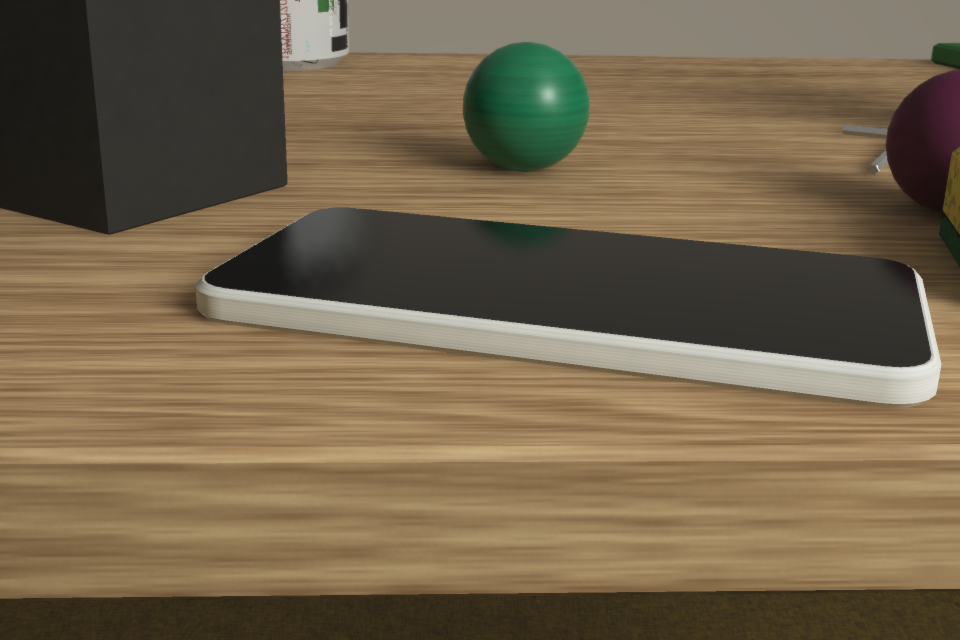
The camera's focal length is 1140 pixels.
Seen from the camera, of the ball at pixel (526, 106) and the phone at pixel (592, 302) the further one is the ball.
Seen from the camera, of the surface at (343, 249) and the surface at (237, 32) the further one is the surface at (237, 32).
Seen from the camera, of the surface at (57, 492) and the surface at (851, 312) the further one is the surface at (851, 312).
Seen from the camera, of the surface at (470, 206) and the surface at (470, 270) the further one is the surface at (470, 206).
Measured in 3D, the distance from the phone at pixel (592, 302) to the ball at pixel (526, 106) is 14.0 cm.
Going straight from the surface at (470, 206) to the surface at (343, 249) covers 8.0 cm.
